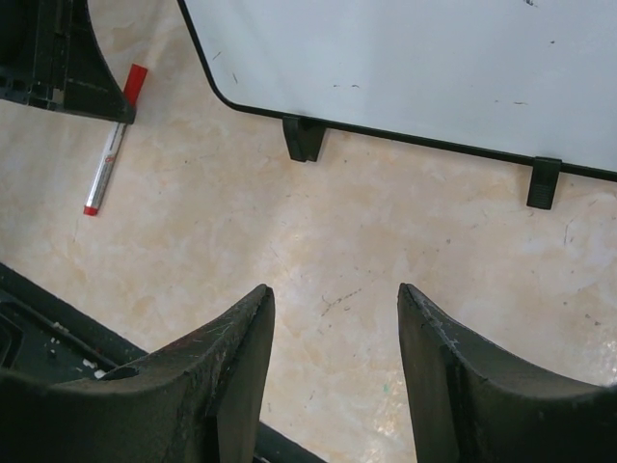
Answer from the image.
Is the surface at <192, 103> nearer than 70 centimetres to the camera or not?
yes

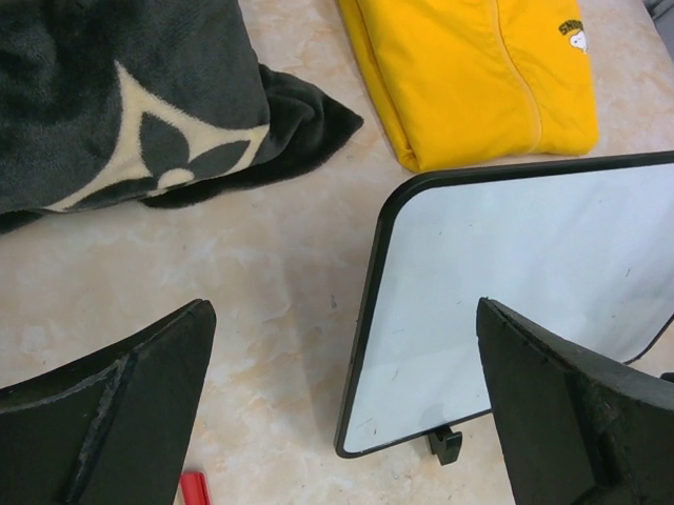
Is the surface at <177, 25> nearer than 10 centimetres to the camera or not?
no

